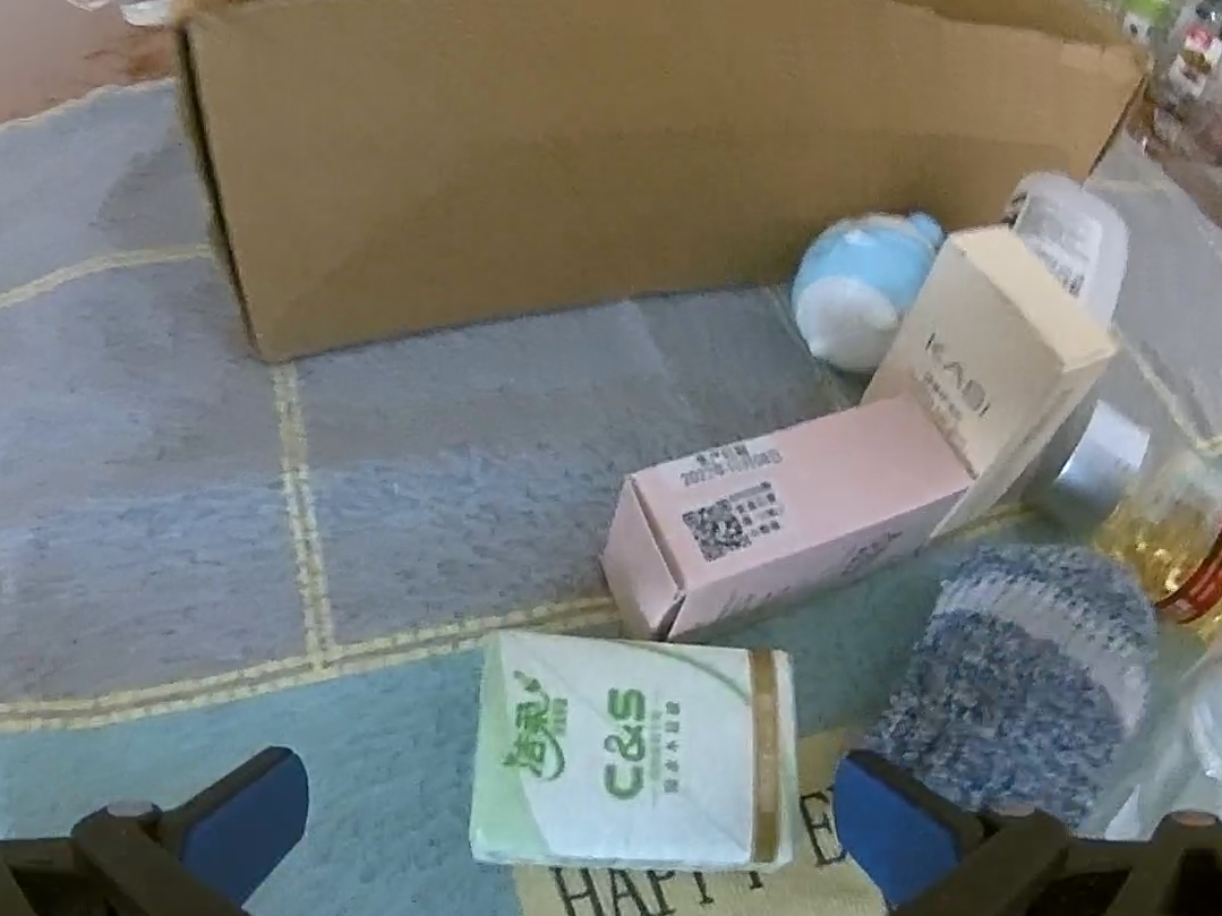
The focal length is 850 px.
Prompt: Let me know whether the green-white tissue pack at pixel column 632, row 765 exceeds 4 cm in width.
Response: yes

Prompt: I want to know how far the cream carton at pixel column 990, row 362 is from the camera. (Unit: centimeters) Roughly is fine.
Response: 16 cm

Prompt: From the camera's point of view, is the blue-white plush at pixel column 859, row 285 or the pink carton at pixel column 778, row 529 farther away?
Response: the blue-white plush

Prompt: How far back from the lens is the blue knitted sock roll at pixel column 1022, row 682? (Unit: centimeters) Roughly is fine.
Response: 15 cm

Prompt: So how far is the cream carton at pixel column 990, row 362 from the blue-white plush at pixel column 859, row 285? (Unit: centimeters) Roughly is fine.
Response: 6 cm

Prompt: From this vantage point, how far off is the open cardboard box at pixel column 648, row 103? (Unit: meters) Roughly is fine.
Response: 0.17 m

